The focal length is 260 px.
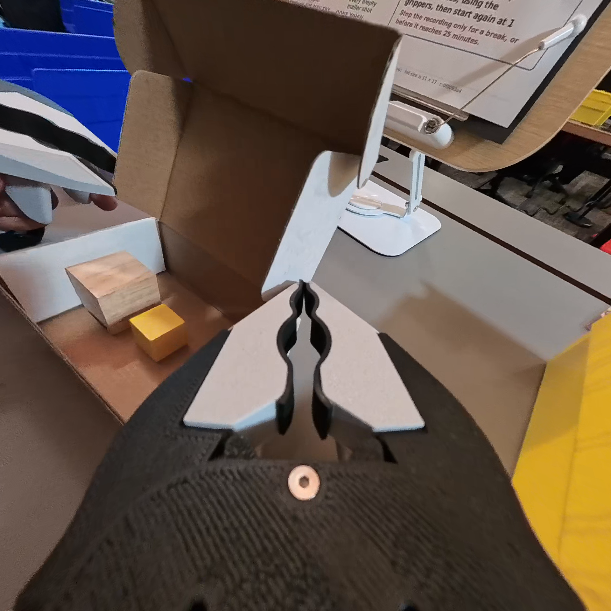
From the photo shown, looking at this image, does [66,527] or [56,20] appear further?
[56,20]

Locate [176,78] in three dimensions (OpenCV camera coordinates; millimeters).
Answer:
(-82, -145, 163)

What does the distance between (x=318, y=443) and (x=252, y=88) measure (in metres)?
0.22

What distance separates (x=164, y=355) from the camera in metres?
0.18

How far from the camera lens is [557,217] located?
2.46 metres

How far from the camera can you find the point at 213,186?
0.18 metres

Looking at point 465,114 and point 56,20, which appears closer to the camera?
point 465,114

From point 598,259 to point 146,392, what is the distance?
25.41 inches

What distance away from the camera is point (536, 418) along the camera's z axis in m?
0.20

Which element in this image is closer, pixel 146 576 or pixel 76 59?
pixel 146 576

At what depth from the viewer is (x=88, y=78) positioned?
11.31 inches

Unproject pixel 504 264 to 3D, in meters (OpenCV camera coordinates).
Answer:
(0.279, -0.058, 0.359)

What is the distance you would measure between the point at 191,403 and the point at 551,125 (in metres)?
0.28

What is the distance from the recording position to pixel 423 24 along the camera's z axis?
0.21 meters

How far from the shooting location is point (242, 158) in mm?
164

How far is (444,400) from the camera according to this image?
7.0 cm

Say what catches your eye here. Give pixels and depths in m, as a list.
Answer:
- printed instruction sheet (462, 40): 0.199 m

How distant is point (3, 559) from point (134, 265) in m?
0.16
